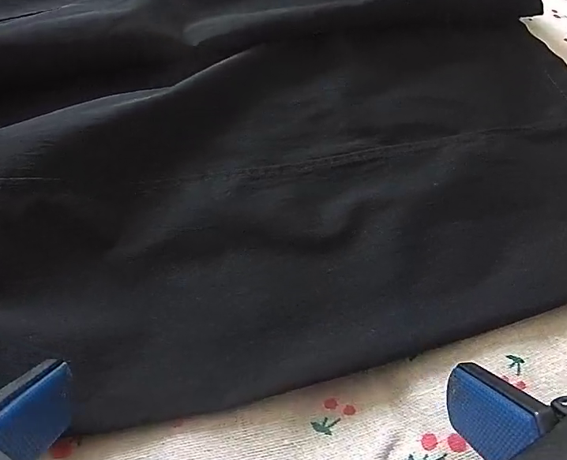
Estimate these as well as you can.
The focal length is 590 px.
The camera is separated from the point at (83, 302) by nineteen centimetres.
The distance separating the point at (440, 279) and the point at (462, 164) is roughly six centimetres.
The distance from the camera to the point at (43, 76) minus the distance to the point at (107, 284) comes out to eight centimetres.
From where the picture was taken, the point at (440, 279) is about nineteen centimetres away.
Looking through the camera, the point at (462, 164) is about twenty-four centimetres away.
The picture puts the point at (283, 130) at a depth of twenty-five centimetres.
